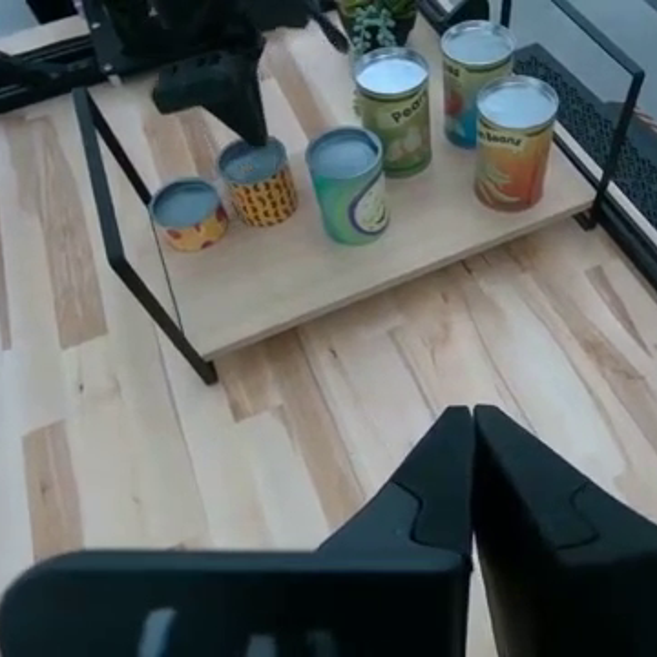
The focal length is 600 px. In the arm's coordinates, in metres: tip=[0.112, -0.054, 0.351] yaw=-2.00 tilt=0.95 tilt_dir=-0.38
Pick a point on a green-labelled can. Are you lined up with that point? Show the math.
Green-labelled can: at (344, 154)
Where the gripper would land, going straight down: (466, 651)
Error right in the picture: about -0.091 m
Error up in the picture: about 0.370 m
Picture right, in the arm's axes = (cos(yaw), sin(yaw)) = (cos(-2.00), sin(-2.00)) = (-0.416, -0.909)
Picture up, in the arm's axes = (-sin(yaw), cos(yaw)) = (0.909, -0.416)
Move = error right * picture right + error up * picture up = -0.091 * (-0.416, -0.909) + 0.370 * (0.909, -0.416) = (0.374, -0.071) m
New position = tip + move = (0.112, -0.054) + (0.374, -0.071) = (0.486, -0.125) m
Length of the move = sqrt(0.374^2 + (-0.071)^2) = 0.381 m
Lined up (within 0.02 m)? 0.381 >= 0.02, so no
